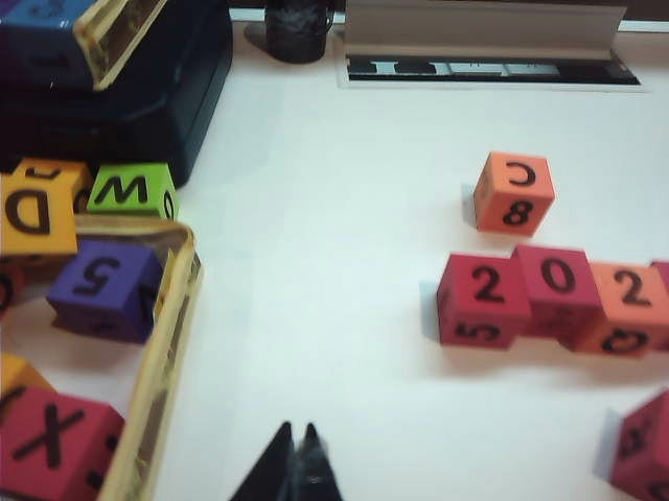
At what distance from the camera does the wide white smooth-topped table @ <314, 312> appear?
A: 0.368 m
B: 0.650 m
A
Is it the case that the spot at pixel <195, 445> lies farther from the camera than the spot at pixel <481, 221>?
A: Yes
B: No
B
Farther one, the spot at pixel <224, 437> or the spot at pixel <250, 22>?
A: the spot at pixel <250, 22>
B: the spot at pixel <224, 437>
A
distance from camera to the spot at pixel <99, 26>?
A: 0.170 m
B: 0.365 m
B
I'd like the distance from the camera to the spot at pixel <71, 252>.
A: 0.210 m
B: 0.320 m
B
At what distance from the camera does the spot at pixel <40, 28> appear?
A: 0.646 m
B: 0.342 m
B
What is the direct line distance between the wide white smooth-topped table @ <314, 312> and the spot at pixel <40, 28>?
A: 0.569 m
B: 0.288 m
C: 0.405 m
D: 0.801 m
B
